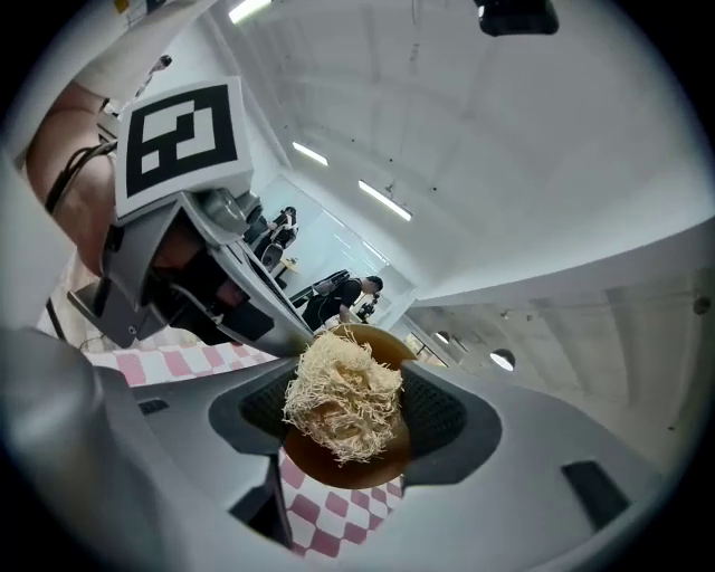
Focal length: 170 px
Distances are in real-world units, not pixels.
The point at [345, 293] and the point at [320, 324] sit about 0.45 meters from each other.
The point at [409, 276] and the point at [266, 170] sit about 5.11 meters from each other.
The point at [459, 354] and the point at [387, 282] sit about 4.13 meters from each other.
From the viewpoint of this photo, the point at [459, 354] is 5.21 meters away.
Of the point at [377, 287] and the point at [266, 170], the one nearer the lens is the point at [377, 287].
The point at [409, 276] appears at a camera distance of 3.86 meters.
